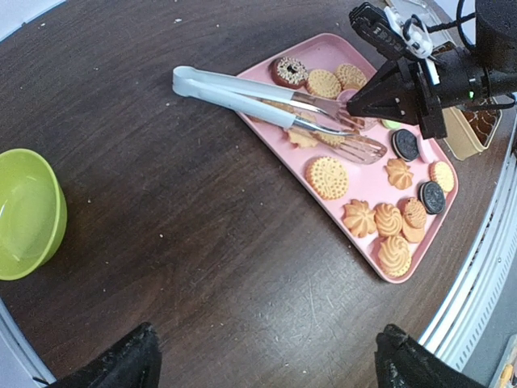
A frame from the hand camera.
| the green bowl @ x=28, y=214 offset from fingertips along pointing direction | 108 millimeters |
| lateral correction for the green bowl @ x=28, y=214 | left |
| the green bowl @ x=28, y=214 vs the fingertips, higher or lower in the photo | higher |
